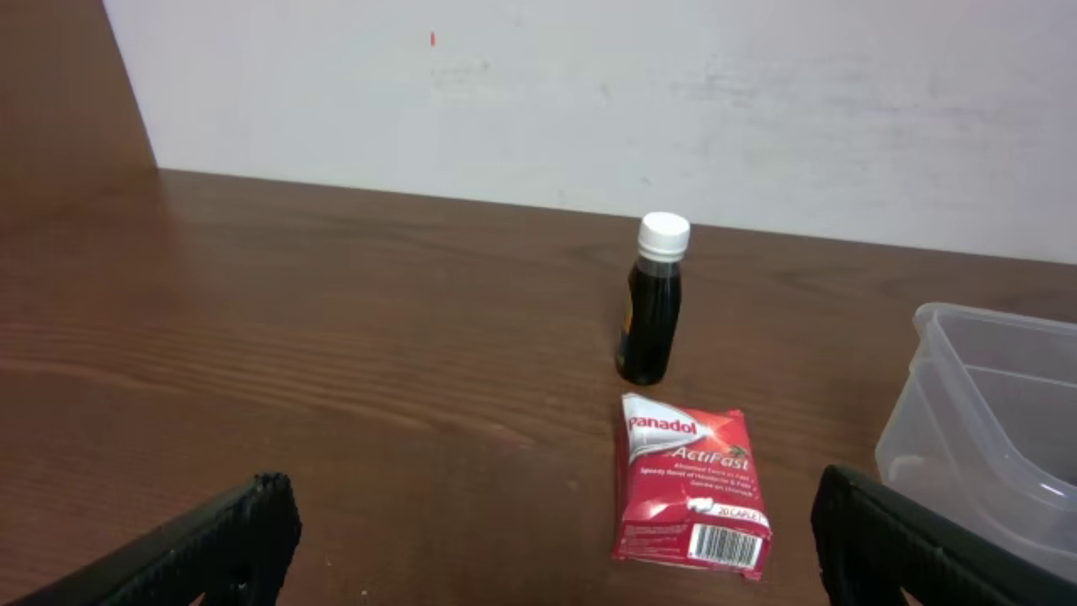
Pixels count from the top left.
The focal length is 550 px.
> Set the gripper width for the bottle: how wide is it? Tell me briefly.
I'd estimate 3 cm.
> Tell me the distance from the viewpoint to the packet. Tell me briefly.
Estimated at 25 cm.
> I'd like to know the width of the packet. Tell me briefly.
7 cm wide.
> To grasp the white cap, what opening width is needed? Tell me briefly.
My estimate is 3 cm.
